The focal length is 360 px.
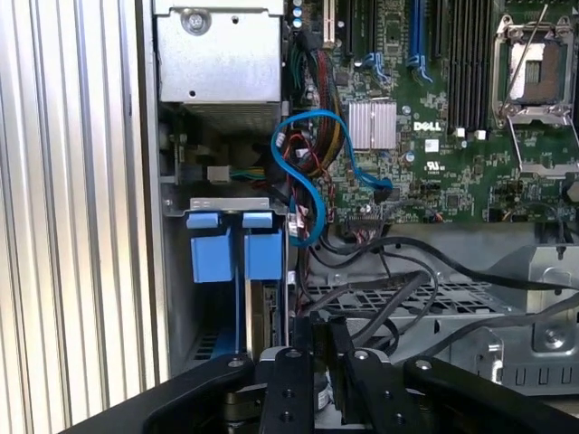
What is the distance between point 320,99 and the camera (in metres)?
0.264

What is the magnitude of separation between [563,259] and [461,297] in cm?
8.2

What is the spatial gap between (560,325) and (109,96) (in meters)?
0.436

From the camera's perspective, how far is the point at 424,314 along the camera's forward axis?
0.274m

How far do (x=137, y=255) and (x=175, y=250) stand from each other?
156 mm

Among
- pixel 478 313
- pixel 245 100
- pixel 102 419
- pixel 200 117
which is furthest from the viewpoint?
pixel 478 313

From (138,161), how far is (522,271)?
349 mm

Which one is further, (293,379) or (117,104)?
(117,104)

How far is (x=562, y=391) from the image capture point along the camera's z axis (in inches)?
11.27

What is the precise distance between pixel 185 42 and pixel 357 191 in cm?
21.0

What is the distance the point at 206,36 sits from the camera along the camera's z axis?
181 millimetres

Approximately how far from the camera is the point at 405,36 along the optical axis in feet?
1.073

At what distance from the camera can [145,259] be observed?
0.351m

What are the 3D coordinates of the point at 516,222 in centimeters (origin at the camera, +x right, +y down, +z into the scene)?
(22.6, 0.1, 35.3)

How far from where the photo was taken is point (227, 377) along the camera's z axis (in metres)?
0.099

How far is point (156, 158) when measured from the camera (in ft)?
0.606

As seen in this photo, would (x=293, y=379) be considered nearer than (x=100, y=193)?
Yes

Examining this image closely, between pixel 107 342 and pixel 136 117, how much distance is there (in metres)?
0.223

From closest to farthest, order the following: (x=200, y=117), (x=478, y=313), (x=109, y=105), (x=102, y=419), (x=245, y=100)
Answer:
(x=102, y=419), (x=245, y=100), (x=200, y=117), (x=478, y=313), (x=109, y=105)

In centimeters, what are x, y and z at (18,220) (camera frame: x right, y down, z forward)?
(-25.9, -0.2, 33.9)

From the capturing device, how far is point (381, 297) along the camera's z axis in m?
0.324

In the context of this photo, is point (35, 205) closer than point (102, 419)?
No

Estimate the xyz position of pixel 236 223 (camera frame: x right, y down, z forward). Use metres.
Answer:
(-0.031, 0.001, 0.215)
